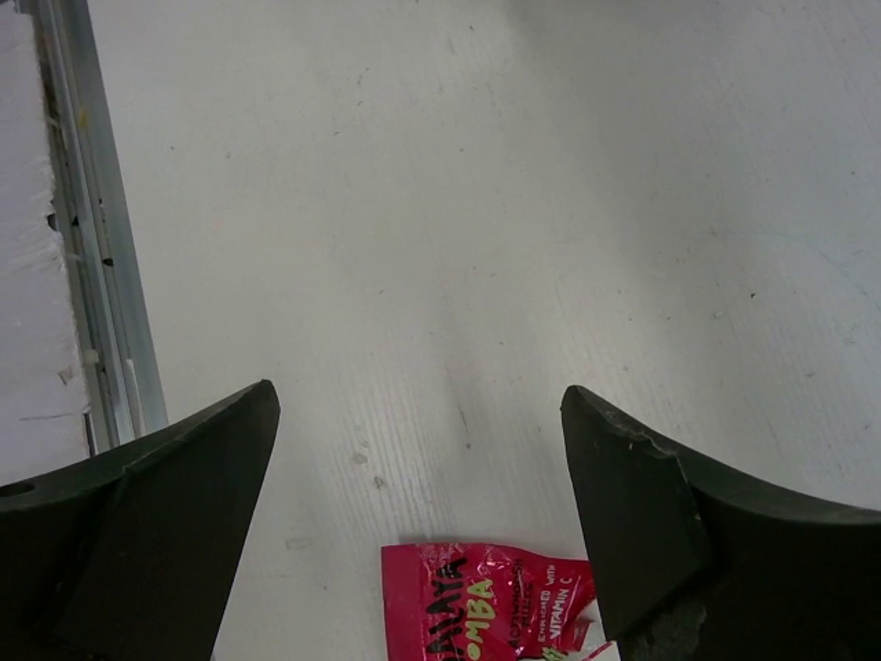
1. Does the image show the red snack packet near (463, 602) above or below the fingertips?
below
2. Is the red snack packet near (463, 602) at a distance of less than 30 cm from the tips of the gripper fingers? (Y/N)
Y
